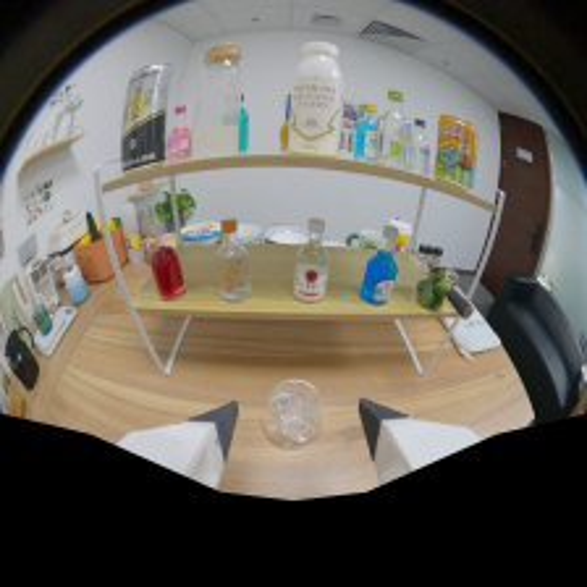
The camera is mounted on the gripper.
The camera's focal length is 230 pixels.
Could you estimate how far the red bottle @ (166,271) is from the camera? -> 25cm
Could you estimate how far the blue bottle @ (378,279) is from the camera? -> 26cm
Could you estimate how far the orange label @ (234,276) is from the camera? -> 25cm
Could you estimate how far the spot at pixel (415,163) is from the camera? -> 26cm
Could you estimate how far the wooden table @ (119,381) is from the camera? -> 31cm
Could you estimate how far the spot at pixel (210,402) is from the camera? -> 32cm
